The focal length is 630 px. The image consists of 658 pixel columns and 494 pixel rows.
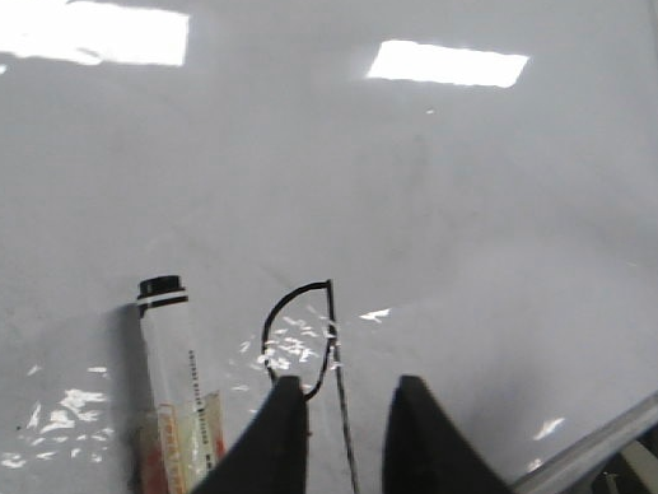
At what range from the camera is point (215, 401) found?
0.229 metres

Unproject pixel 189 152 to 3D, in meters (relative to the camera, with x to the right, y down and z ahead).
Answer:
(-0.052, -0.035, 0.235)

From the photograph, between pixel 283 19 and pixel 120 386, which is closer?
pixel 120 386

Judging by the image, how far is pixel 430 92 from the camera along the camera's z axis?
1.093 feet

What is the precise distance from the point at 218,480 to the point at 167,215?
0.160m

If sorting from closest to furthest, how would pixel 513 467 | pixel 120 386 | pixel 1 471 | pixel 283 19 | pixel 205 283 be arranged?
pixel 1 471 < pixel 120 386 < pixel 205 283 < pixel 283 19 < pixel 513 467

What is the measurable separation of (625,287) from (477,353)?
188 millimetres

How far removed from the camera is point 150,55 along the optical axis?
0.230 m

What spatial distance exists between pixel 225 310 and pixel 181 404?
1.79 inches

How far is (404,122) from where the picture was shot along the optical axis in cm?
31.5

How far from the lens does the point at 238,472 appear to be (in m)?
0.080

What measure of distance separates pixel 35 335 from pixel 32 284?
1.5 centimetres

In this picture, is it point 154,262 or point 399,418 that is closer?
point 399,418

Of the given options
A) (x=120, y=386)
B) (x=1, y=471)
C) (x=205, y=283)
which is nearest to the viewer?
(x=1, y=471)

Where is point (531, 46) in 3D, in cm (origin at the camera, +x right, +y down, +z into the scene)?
(13.2, -13.1, 40.7)

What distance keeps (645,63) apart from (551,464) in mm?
357

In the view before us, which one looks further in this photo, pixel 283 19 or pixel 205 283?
pixel 283 19

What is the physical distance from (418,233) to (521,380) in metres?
0.113

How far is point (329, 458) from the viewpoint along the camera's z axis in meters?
0.260

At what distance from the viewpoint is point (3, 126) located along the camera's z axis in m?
0.197

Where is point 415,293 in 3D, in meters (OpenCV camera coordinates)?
(0.043, 0.023, 0.308)

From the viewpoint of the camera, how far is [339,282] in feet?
0.903

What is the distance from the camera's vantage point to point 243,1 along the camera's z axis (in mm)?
258
